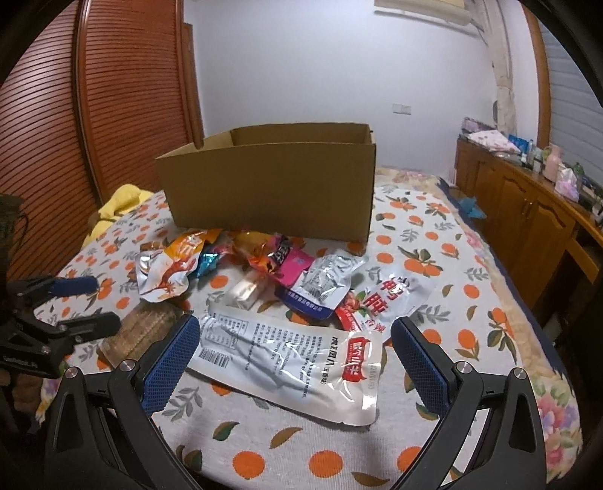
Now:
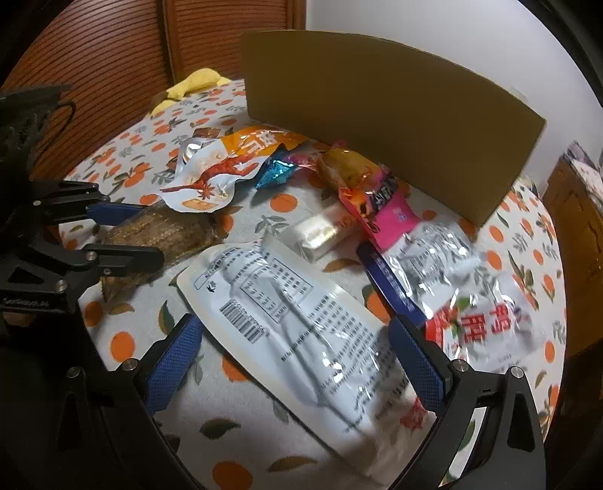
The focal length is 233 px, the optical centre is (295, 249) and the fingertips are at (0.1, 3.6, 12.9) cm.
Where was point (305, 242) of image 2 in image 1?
[238, 297]
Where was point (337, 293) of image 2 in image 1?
[268, 320]
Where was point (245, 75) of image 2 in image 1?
[165, 193]
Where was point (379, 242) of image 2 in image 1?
[285, 282]
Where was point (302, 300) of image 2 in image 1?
[245, 332]
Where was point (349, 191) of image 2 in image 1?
[256, 258]
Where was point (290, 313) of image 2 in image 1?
[239, 340]
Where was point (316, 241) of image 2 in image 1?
[245, 295]
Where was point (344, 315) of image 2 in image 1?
[273, 330]
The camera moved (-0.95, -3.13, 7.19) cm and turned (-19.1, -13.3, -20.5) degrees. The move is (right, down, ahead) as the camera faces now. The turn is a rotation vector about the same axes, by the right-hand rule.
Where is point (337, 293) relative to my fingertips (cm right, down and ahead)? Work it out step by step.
Same point in image 1: (268, 320)
Lens distortion: small
Corrected for the turn = (268, 320) rotated by (19.1, 13.3, 20.5) degrees = (313, 238)
Disparity in y = 238 − 293 = -55 px
Pixels from centre = 238 − 249 = -11 px
Depth = (focal length × move down − pixels from centre × move ahead) ÷ disparity = (233 × (-3.13) − (-11) × 7.19) ÷ (-55) = (-729.29 − (-79.09)) ÷ (-55) = -650.2 ÷ (-55) = 11.8 cm
Right of the camera = (x − centre x) × depth ÷ focal length = (337 − 295) × 11.8 ÷ 233 = 2.1 cm
Down from the camera = (y − centre y) × depth ÷ focal length = (293 − 249) × 11.8 ÷ 233 = 2.2 cm
Offset = (right, down, depth) − fingertips = (2.1, 2.2, 11.8) − (0.1, 3.6, 12.9) = (2.0, -1.4, -1.1) cm
Would closing now pinch that exact spot? maybe
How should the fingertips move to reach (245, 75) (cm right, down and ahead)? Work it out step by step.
Same point in image 1: (165, 193)
Lens distortion: too large to triangulate
Depth by eye ≈ 21.5 cm
Right of the camera ≈ -5.9 cm
Down from the camera ≈ -20.7 cm
Offset = (right, down, depth) − fingertips = (-5.9, -20.7, 21.5) − (0.1, 3.6, 12.9) = (-6.0, -24.3, 8.6) cm
Would closing now pinch that exact spot? no
